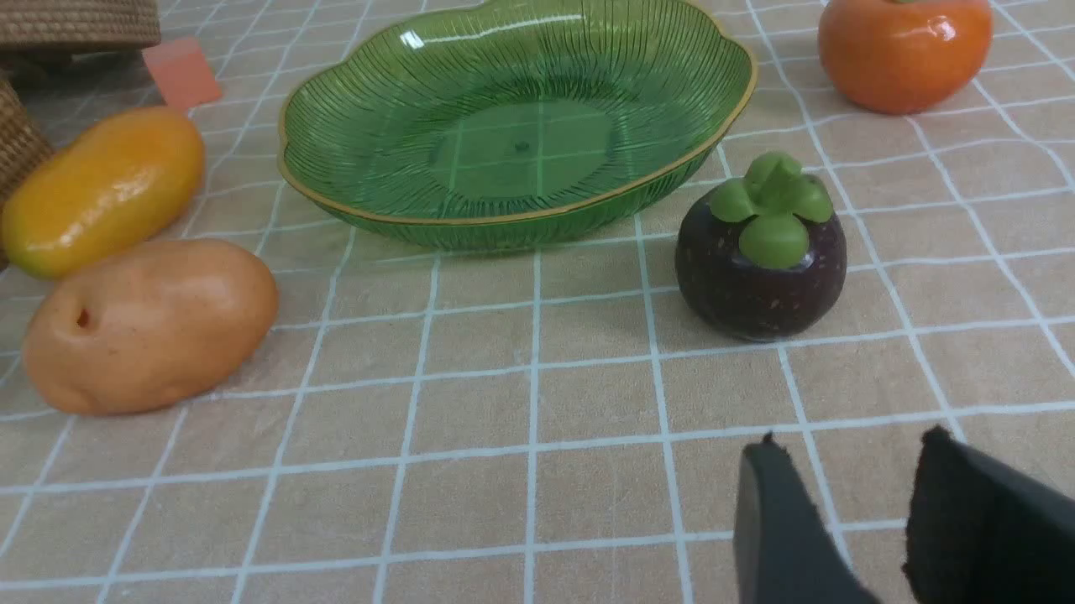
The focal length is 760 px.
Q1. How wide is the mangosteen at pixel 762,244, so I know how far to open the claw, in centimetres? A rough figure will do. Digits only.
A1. 6

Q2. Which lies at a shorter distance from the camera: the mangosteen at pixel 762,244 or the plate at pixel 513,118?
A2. mangosteen

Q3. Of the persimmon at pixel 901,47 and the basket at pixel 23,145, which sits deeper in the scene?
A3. basket

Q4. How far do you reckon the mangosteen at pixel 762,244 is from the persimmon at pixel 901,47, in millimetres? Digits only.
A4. 174

